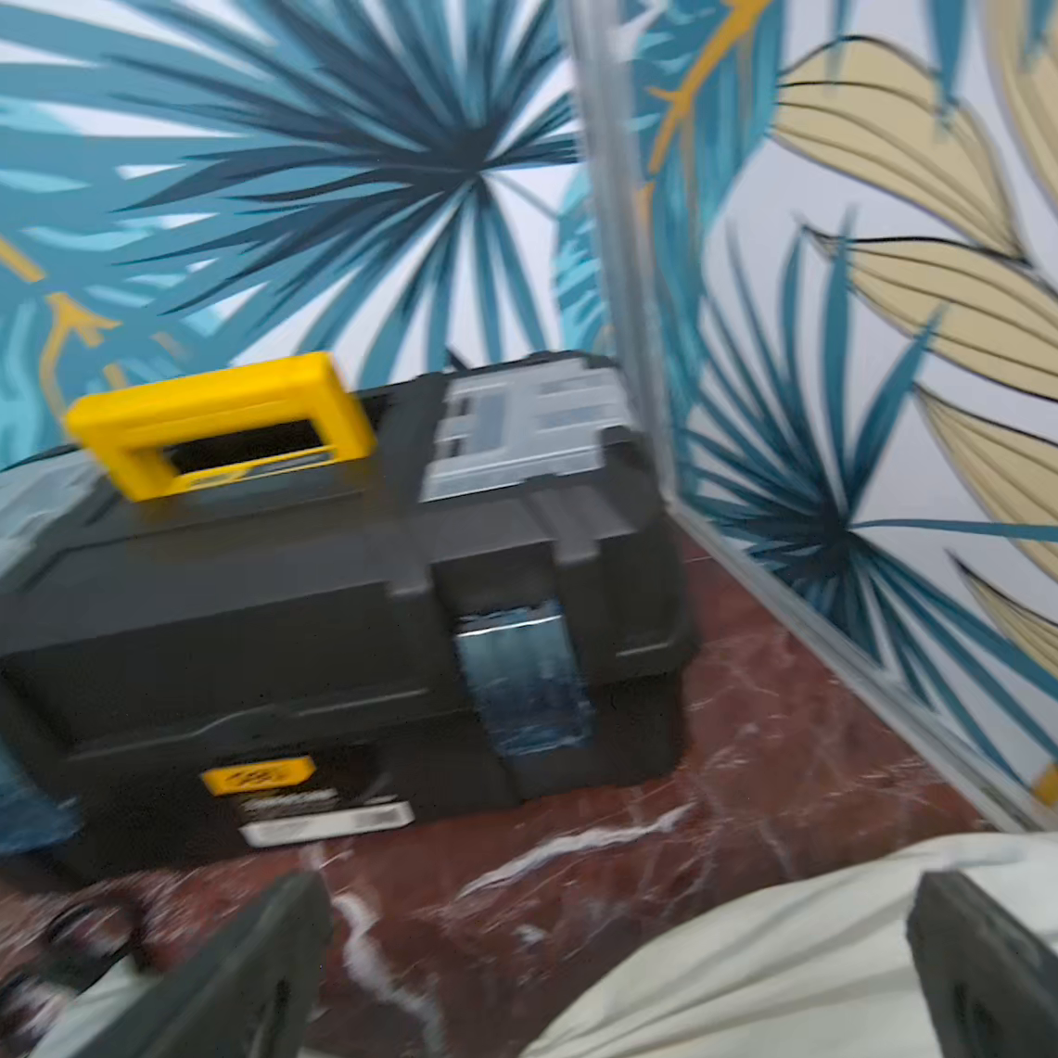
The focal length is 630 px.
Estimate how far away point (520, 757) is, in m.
0.331
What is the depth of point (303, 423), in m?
0.331
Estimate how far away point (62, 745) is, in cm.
28.7
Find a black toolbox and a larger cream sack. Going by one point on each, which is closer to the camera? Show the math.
Black toolbox: at (242, 598), depth ~ 26.5 cm
Larger cream sack: at (800, 964), depth ~ 21.0 cm
Compare the depths: 21.0 < 26.5
Closer to the camera: larger cream sack
